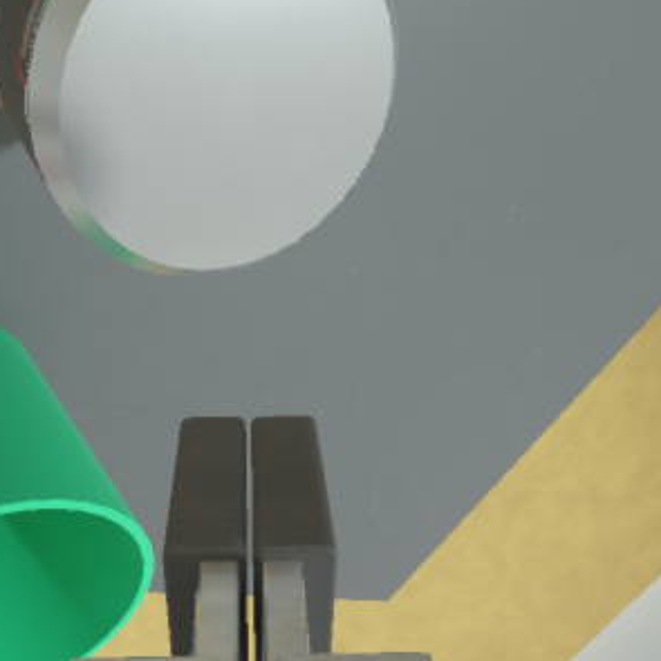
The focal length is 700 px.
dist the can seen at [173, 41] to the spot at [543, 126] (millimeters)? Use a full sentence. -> The real-world distance between the can seen at [173, 41] and the spot at [543, 126] is approximately 265 millimetres.
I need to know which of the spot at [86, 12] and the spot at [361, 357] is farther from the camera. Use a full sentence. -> Between the spot at [86, 12] and the spot at [361, 357], the one lying at greater depth is the spot at [361, 357].
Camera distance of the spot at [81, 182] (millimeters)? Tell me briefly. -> The camera depth at the spot at [81, 182] is 117 millimetres.
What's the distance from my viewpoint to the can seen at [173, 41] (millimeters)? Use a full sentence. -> The z-distance from the camera to the can seen at [173, 41] is 112 millimetres.
